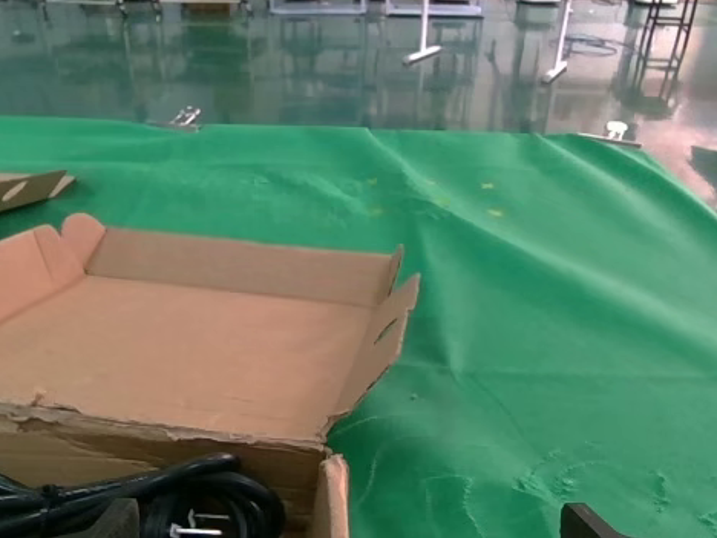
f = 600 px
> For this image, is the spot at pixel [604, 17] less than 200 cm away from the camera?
no
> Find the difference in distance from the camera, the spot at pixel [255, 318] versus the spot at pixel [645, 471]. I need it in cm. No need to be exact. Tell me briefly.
Around 9 cm, I think.
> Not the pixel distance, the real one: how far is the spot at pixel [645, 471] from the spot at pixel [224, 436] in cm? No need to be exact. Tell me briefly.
They're about 21 cm apart.
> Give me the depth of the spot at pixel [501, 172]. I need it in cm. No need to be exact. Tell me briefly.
61 cm.
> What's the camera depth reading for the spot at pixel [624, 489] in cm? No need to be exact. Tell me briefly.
About 29 cm from the camera.
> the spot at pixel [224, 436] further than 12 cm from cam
yes
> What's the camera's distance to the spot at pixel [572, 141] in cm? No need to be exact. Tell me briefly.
Looks like 68 cm.
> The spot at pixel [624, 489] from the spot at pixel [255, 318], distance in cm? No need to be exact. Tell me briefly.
My estimate is 23 cm.
